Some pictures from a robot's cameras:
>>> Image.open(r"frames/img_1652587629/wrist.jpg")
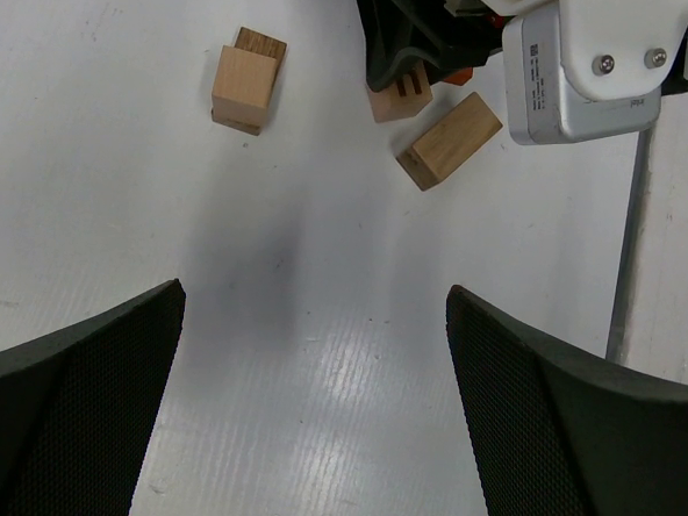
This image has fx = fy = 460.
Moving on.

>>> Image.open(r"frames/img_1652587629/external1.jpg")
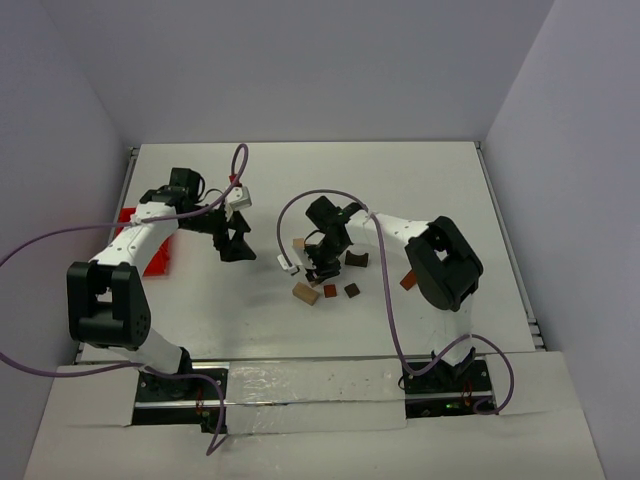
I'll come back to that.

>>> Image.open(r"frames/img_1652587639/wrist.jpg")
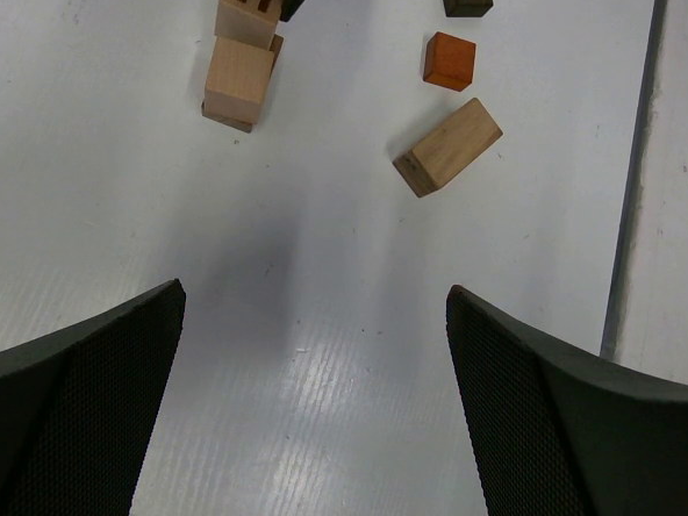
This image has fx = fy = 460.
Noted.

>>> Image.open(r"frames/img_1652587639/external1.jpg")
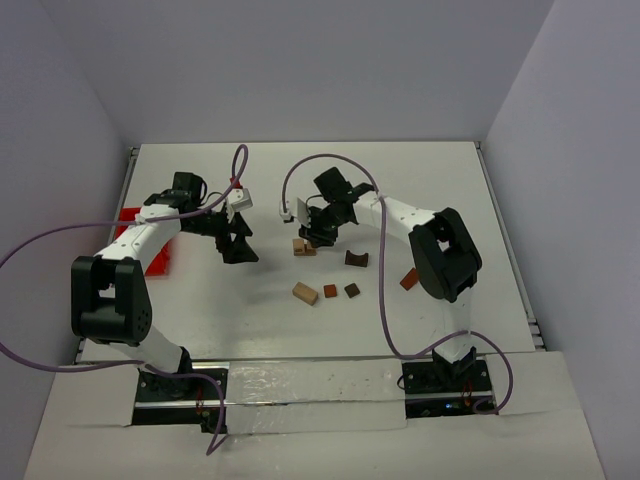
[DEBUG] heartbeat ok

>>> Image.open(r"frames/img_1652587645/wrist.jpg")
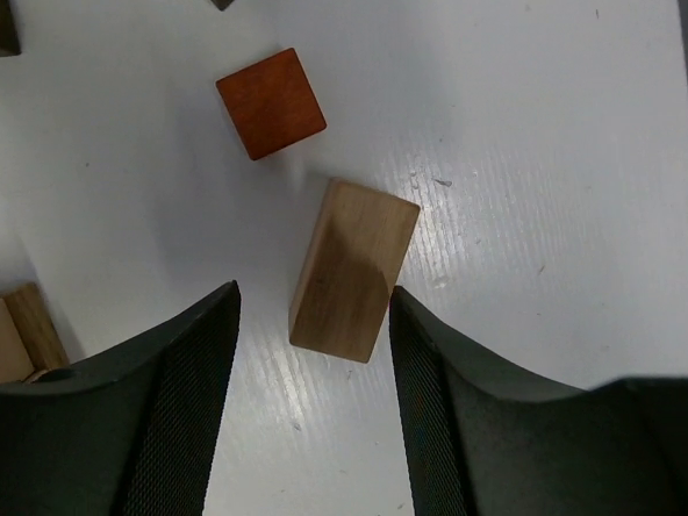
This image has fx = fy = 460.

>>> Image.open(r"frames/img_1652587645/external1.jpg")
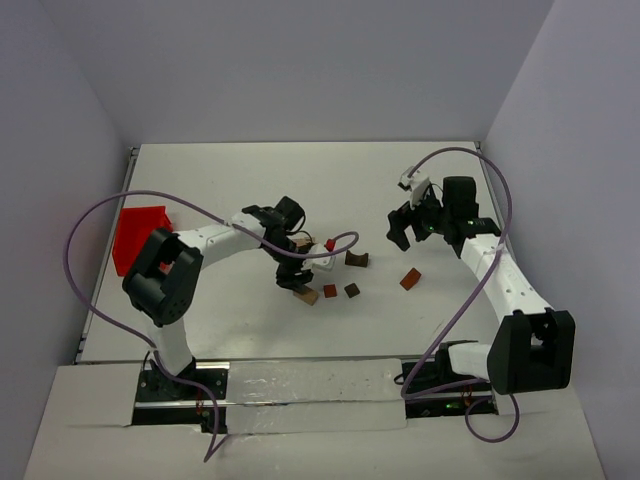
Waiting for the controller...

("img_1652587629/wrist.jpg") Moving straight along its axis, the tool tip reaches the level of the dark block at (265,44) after 19 centimeters.
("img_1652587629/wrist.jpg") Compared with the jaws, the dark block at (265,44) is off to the left.
